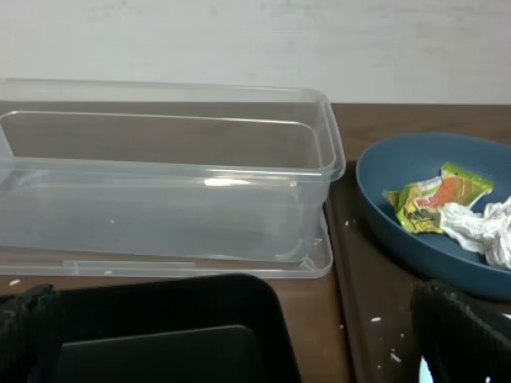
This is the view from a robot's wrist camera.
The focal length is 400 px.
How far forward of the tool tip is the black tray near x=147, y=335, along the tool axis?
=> 120 millimetres
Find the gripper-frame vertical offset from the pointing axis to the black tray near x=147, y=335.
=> down by 152 millimetres
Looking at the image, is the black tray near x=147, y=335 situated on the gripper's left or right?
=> left
